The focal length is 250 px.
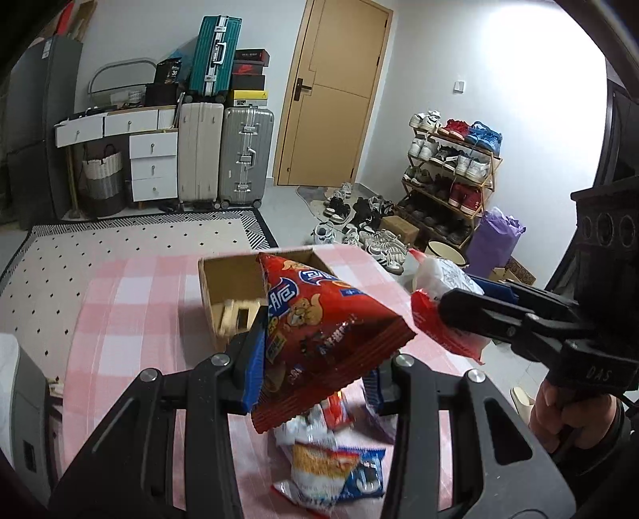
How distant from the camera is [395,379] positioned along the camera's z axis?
0.081 meters

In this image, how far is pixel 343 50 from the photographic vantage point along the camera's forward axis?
232.2 centimetres

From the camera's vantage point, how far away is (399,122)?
2.792 meters

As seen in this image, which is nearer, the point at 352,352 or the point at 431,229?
the point at 352,352

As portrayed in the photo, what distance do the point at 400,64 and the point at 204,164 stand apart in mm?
2932

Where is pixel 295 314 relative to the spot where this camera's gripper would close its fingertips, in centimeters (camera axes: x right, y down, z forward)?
(-0.8, -0.6, -1.7)

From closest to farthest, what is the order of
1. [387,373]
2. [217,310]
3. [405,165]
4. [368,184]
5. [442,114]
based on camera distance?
1. [387,373]
2. [217,310]
3. [442,114]
4. [405,165]
5. [368,184]

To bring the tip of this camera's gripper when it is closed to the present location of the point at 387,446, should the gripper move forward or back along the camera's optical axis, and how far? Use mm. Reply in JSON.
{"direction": "forward", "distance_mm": 167}

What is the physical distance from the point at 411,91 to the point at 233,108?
2.270 m

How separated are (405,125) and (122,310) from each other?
3323 millimetres

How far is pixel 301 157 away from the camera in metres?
3.021

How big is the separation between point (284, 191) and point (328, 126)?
103.9cm

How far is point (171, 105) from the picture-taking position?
1.635 meters

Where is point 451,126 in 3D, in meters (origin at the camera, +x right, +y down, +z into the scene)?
(1.393, -1.269, 1.945)

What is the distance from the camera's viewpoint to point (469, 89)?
1.812 metres

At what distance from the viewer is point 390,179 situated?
3081mm

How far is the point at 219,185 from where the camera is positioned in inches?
82.87

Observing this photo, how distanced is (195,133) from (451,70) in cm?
284.3

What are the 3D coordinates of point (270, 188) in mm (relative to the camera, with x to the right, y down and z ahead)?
(-531, -814, 3012)

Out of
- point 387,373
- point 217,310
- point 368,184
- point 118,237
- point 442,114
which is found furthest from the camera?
point 368,184

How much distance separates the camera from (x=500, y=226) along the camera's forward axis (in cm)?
156.5

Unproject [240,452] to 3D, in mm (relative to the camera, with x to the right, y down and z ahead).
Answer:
(-107, 295, 261)

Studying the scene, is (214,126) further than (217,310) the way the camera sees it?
Yes

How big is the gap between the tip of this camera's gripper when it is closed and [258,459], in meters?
0.307

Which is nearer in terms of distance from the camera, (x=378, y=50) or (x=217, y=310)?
(x=217, y=310)

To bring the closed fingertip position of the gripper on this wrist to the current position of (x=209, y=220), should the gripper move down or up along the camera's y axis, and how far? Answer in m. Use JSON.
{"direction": "up", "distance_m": 0.322}

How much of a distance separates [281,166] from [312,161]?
1.429 ft
